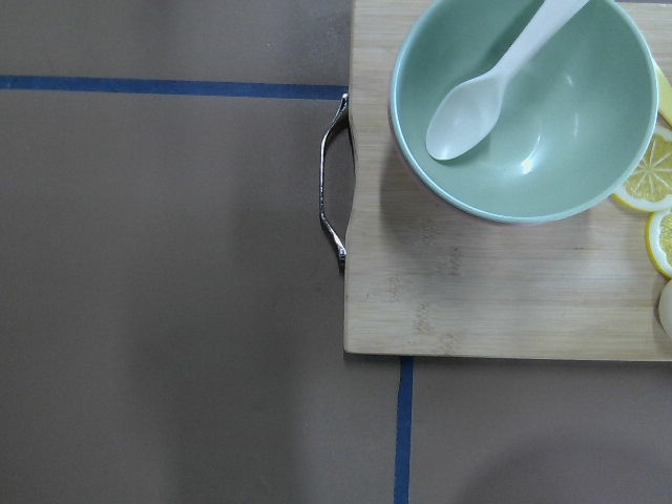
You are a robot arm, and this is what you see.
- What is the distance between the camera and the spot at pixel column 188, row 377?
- I'd say 0.331 m.
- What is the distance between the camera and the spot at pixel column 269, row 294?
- I'd say 0.333 m.
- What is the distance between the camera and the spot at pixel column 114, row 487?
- I'd say 0.329 m.
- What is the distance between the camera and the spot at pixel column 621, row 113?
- I'd say 0.265 m.
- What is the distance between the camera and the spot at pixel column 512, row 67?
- I'd say 0.271 m.
